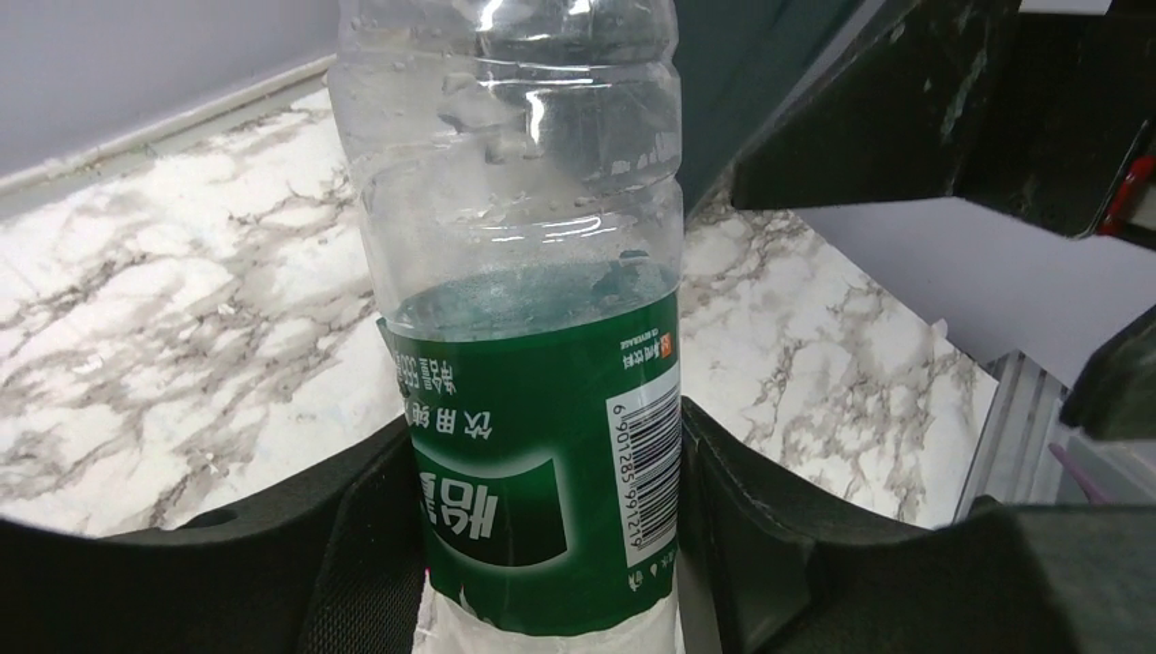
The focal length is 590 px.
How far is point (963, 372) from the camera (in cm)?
64.2
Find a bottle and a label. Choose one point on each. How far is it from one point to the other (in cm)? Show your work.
Bottle: at (503, 96), depth ~ 8.3 cm
Label: at (543, 409), depth ~ 9.0 cm
Difference across the image ~ 4.5 cm
Depth difference = 9.0 - 8.3 = 0.7 cm
Distance = sqrt(difference across the image**2 + depth difference**2) = sqrt(4.5**2 + 0.7**2) = 4.6 cm
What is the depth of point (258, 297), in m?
0.439
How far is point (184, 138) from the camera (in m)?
0.484
